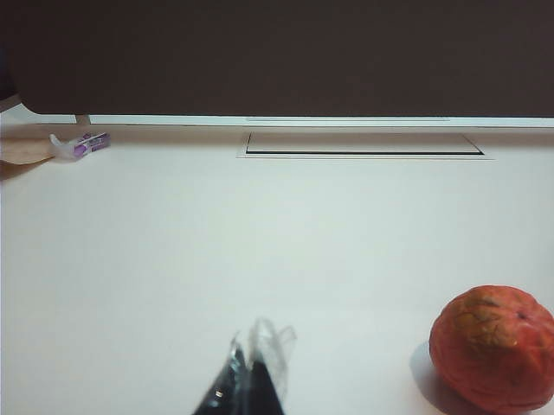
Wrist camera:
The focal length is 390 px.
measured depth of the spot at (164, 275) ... 36.0cm
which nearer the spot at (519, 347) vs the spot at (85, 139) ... the spot at (519, 347)
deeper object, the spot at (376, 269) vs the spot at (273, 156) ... the spot at (273, 156)
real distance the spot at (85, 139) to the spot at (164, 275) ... 37.3cm
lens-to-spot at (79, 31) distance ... 64.9cm
